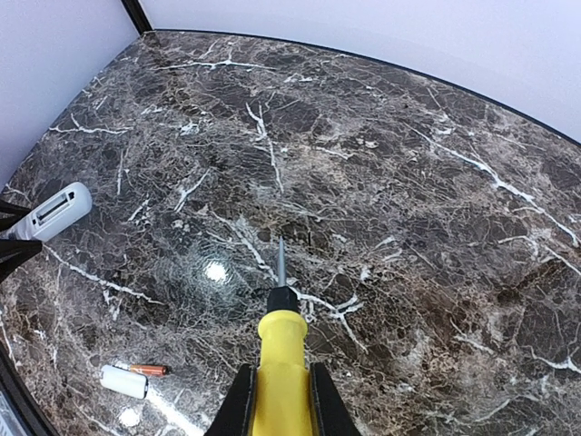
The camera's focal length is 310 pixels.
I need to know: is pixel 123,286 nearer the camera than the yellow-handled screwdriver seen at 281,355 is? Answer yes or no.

No.

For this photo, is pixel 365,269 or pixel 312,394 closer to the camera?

Pretty sure it's pixel 312,394.

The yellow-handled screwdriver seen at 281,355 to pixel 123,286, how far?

Straight line: 31.5cm.

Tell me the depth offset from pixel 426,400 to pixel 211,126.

by 19.5cm

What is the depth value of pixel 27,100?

Estimated at 50.8cm.

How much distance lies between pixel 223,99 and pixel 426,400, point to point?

It's about 47.2cm.

